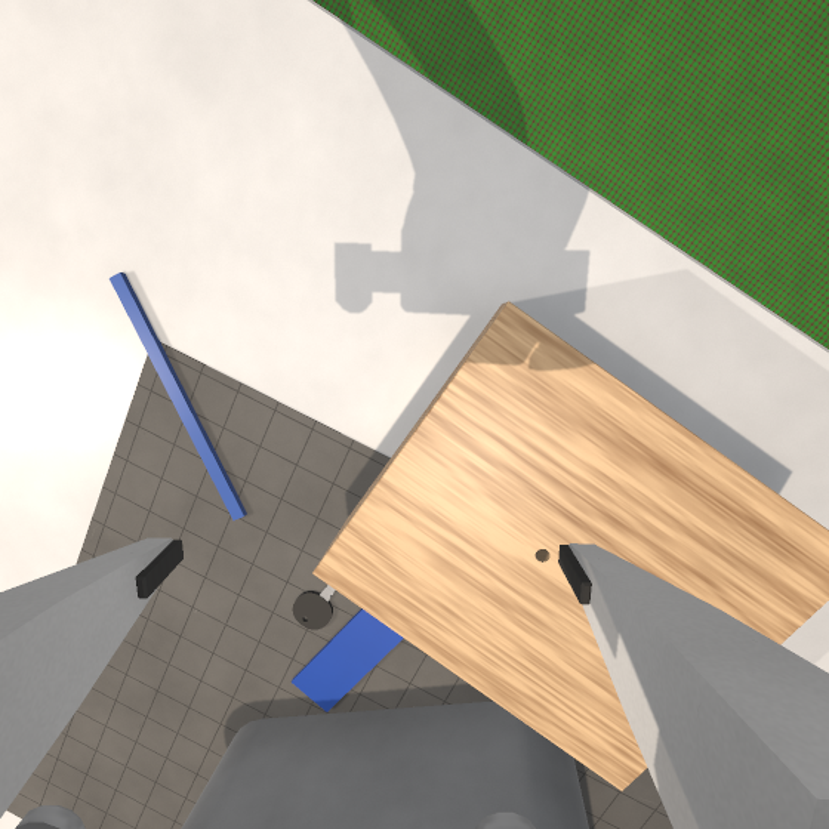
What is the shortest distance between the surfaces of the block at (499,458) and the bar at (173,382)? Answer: Around 3 inches.
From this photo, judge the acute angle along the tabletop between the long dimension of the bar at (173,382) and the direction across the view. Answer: Around 66 degrees.
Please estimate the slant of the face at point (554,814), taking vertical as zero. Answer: Around 0 degrees.
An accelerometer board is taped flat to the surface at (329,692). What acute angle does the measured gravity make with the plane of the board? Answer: Around 90 degrees.
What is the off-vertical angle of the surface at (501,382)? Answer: Around 90 degrees.
